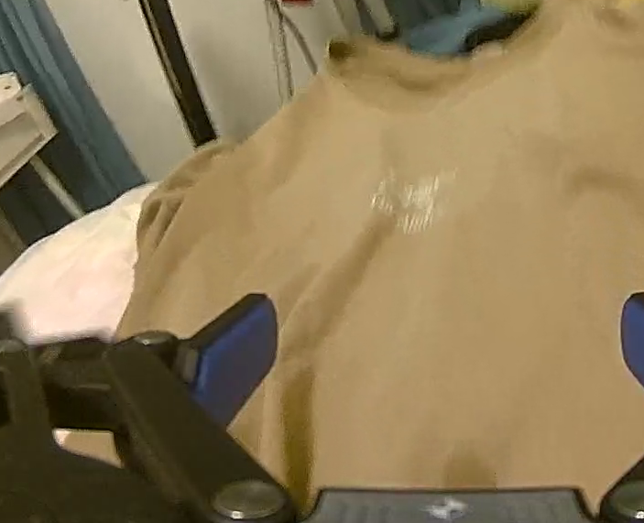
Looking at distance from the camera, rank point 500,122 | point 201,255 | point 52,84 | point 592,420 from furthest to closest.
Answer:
point 52,84, point 201,255, point 500,122, point 592,420

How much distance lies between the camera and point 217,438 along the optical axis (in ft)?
0.249

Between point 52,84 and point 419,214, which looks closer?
point 419,214

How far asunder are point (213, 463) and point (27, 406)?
0.025m

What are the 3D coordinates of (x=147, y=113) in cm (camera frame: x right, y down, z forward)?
(-52.4, -41.9, 193.9)

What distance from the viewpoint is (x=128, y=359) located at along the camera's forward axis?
93 mm

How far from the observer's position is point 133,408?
82 mm

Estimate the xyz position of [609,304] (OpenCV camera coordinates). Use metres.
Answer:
(0.119, 0.021, 0.268)

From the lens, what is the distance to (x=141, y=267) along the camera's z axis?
520 mm

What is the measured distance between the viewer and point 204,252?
0.492 m

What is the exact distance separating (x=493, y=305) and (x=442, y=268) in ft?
0.156

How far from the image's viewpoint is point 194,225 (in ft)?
1.732

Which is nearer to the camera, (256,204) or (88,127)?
(256,204)

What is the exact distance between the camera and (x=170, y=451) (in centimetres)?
7.3

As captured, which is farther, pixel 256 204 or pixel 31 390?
pixel 256 204

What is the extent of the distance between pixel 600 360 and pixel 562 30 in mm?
293

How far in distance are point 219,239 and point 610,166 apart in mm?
284

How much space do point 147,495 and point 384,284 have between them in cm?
30.0

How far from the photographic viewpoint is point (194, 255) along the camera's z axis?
1.632ft

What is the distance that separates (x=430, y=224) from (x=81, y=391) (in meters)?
0.305

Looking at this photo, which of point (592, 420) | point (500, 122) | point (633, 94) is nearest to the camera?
point (592, 420)

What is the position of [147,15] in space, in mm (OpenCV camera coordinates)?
(-339, -440, 1181)

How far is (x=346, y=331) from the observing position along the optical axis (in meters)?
0.345
